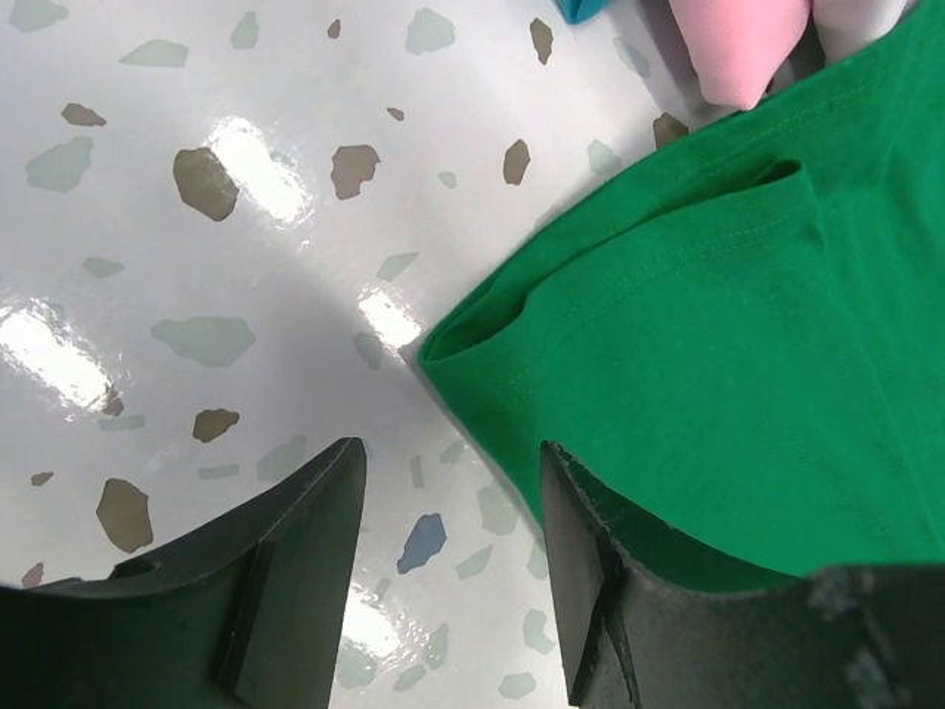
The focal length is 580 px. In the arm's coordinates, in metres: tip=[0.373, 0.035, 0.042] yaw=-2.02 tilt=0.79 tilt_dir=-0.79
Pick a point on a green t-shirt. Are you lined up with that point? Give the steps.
Green t-shirt: at (719, 331)
Going straight down, the gripper lands at: (420, 426)
Error right in the image ≈ 0.112 m
Error up in the image ≈ 0.028 m
Image right, in the arm's axes = (cos(yaw), sin(yaw)) = (cos(-2.02), sin(-2.02)) = (-0.434, -0.901)
Image up, in the arm's axes = (-sin(yaw), cos(yaw)) = (0.901, -0.434)
Move = error right × image right + error up × image up = 0.112 × (-0.434, -0.901) + 0.028 × (0.901, -0.434) = (-0.023, -0.113) m
Goal = tip + move = (0.373, 0.035) + (-0.023, -0.113) = (0.350, -0.078) m
Length of the move = √((-0.023)² + (-0.113)²) = 0.115 m
Lined up (within 0.02 m)? 0.115 ≥ 0.02, so no
